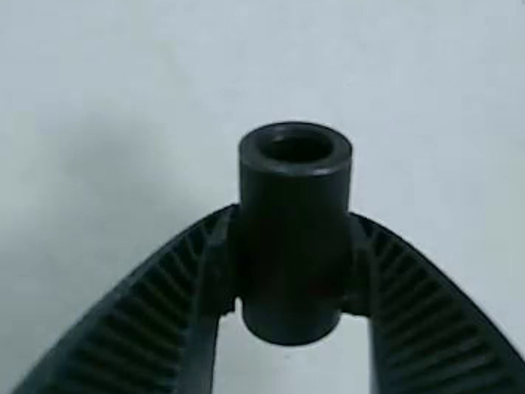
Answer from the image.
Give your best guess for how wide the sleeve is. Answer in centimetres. 2.2 cm
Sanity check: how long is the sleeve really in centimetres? 4.1 cm
